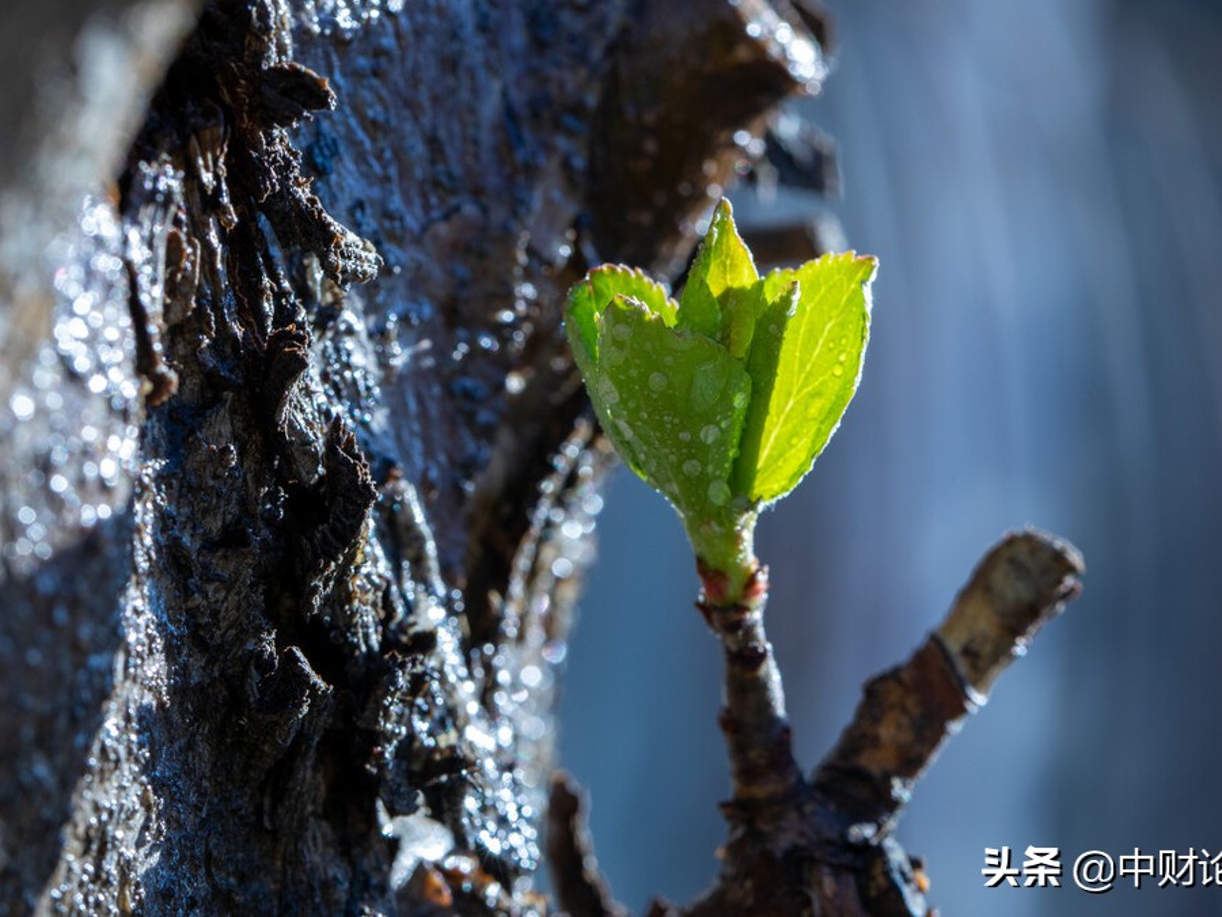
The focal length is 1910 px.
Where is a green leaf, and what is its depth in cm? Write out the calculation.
Position in the image: (807, 372)
Endpoints: (758, 500), (850, 252)
Size in the image = √((850 − 758)² + (500 − 252)²) = 265 px
True size ≈ 1.9 cm
Distance from the camera = focal length × true size / size in the image = 1910 × 1.9 / 265 = 13.7 cm
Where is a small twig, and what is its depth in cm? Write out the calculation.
Position in the image: (945, 675)
Endpoints: (842, 806), (1059, 542)
Size in the image = √((1059 − 842)² + (806 − 542)²) = 342 px
True size ≈ 3.1 cm
Distance from the camera = focal length × true size / size in the image = 1910 × 3.1 / 342 = 17.3 cm
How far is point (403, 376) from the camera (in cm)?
16.5
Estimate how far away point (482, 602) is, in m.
0.176
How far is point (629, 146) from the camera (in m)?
0.191
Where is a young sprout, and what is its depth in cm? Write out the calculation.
Position in the image: (724, 381)
Endpoints: (717, 595), (731, 208)
Size in the image = √((731 − 717)² + (595 − 208)²) = 387 px
True size ≈ 2.8 cm
Distance from the camera = focal length × true size / size in the image = 1910 × 2.8 / 387 = 13.8 cm
